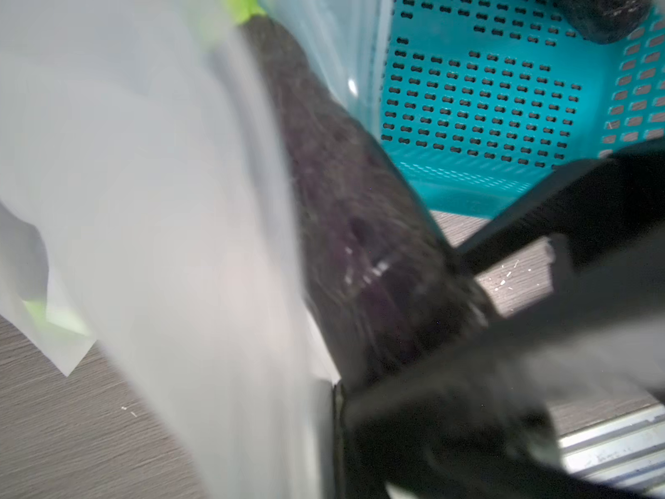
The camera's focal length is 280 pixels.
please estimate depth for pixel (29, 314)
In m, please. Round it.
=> About 0.25 m.
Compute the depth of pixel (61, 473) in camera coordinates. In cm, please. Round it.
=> About 29 cm.
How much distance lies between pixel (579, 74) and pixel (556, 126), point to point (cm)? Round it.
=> About 4 cm.
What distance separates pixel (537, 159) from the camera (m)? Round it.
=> About 0.24 m.
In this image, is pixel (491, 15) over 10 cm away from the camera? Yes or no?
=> Yes.
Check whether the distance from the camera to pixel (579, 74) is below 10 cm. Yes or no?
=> No.
